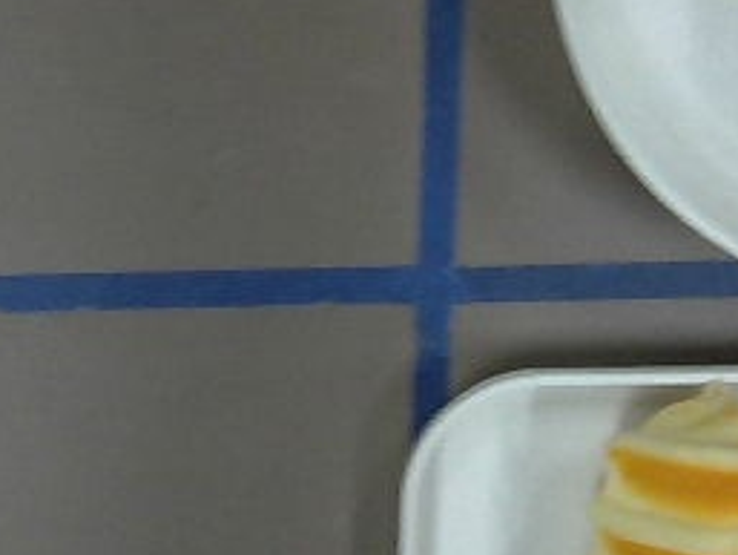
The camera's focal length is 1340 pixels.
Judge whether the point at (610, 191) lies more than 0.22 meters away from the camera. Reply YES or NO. YES.
